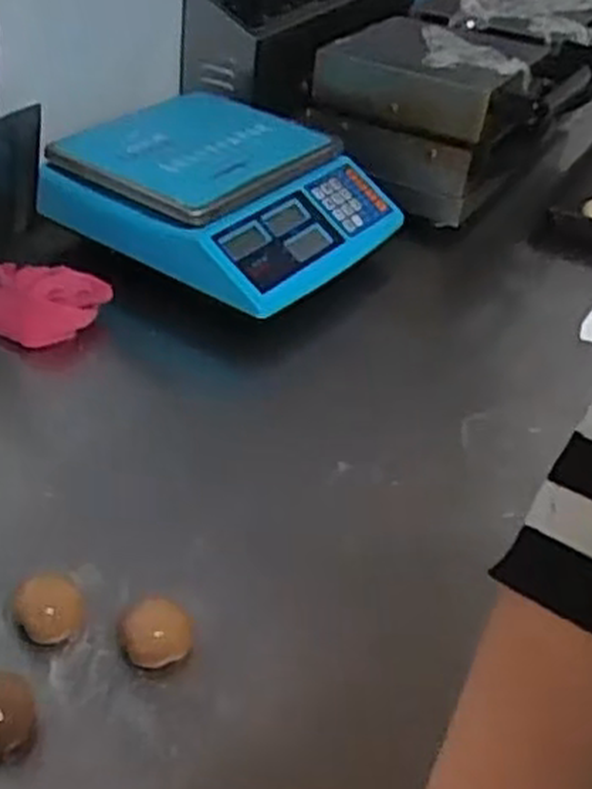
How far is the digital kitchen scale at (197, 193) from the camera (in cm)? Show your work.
Endpoints: (86, 128), (362, 260)
Real size ≈ 32.9 cm
Apparent size = √((362 − 86)² + (260 − 128)²) = 306 px
Focal length ≈ 890 px
Depth = focal length × real size / apparent size = 890 × 32.9 / 306 = 95.7 cm
